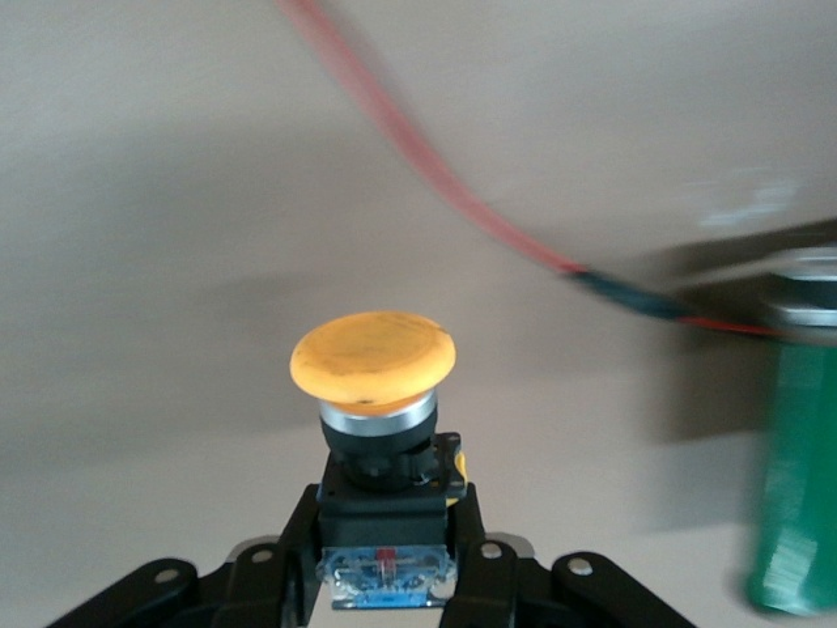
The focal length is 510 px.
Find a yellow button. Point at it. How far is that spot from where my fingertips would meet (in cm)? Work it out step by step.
Where the fingertips would meet: at (390, 511), depth ≈ 16.4 cm
Yellow button: at (370, 363), depth ≈ 11.5 cm
Forward = object depth - fingertip depth = 11.5 - 16.4 = -4.9 cm
Right of the fingertips ≈ -0.1 cm
Down from the fingertips ≈ -5.2 cm
Total distance = √(forward² + right² + down²) = √((-4.9)² + (-0.1)² + (-5.2)²) = 7.1 cm
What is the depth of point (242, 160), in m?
0.202
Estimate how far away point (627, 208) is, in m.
0.218
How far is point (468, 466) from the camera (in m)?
0.278
